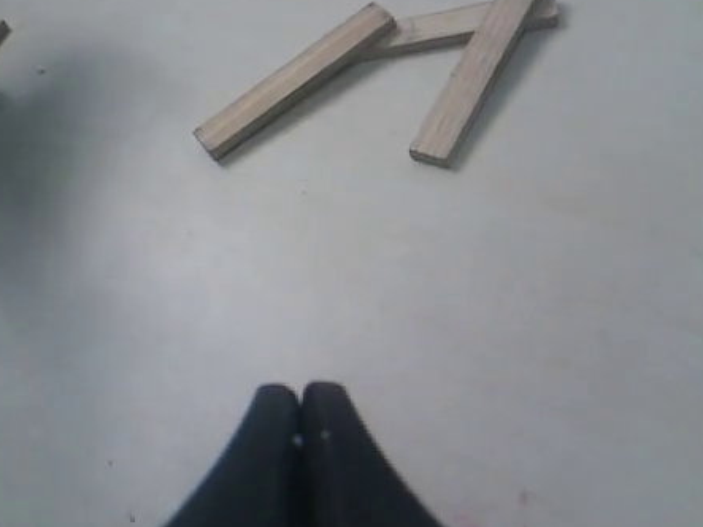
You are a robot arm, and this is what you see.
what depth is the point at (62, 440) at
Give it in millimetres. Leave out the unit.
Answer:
296
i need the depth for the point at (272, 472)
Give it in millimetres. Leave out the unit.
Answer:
89
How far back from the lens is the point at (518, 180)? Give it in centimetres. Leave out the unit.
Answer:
32.3
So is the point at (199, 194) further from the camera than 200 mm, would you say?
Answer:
yes
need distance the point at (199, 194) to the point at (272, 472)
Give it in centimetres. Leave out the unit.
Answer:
27.8
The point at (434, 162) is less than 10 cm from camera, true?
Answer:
no
